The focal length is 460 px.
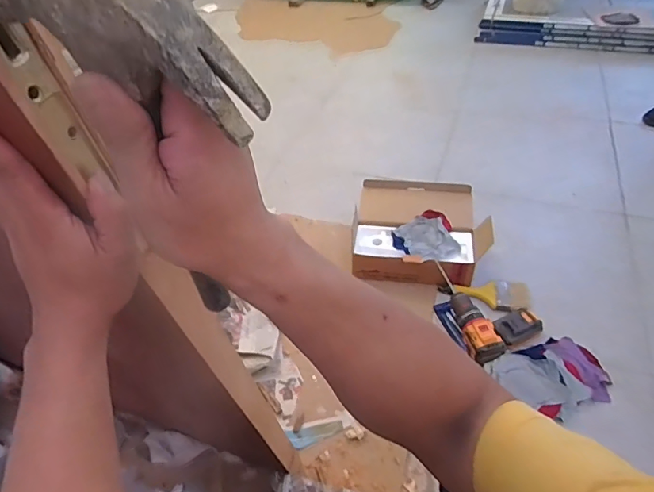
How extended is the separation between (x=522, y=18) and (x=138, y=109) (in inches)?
104.49

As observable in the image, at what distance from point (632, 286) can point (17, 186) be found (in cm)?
140.6

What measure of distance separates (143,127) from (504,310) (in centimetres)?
114.2

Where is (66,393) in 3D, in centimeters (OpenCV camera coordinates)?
(-16.7, 9.4, 29.5)

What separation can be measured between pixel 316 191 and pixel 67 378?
1.421 m

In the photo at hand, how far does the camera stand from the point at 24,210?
0.929 ft

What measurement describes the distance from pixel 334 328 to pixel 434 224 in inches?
41.90

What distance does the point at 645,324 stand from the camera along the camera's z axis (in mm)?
1168

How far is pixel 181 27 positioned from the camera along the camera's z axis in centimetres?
17.4

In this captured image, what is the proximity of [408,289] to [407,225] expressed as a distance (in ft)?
0.590

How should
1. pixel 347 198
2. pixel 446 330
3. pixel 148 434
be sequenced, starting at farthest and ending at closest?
pixel 347 198, pixel 446 330, pixel 148 434

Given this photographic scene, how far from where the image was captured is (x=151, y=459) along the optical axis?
96.6cm

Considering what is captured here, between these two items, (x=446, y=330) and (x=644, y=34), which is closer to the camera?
(x=446, y=330)

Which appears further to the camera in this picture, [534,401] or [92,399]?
[534,401]

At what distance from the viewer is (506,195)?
147.6 cm

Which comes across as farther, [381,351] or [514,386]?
[514,386]

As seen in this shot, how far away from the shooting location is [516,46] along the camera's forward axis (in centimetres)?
236.5

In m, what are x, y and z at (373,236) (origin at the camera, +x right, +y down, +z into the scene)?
(0.134, -0.026, 1.334)

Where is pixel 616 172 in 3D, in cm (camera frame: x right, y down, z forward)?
(99.9, -25.3, 159.8)

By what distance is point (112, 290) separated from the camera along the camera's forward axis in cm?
31.5

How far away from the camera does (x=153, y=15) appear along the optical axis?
168mm

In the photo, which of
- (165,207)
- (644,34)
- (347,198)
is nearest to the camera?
(165,207)

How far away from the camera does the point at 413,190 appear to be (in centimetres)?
140.2
